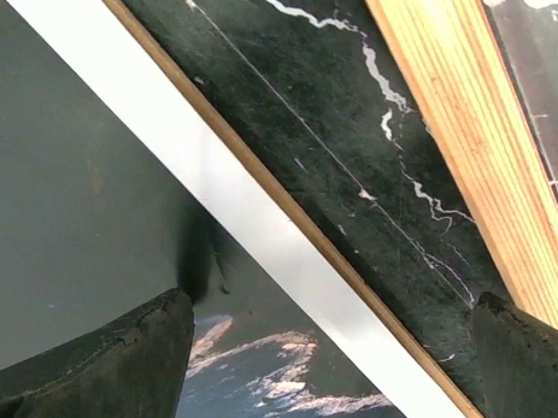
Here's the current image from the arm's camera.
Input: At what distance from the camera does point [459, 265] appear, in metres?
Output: 0.146 m
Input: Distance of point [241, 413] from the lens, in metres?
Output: 0.179 m
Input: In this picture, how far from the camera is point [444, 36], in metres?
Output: 0.112 m
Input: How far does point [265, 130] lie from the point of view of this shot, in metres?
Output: 0.130 m
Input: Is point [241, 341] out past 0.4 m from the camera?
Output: no
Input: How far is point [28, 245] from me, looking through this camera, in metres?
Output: 0.149 m
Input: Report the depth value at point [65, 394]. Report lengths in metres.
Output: 0.083 m
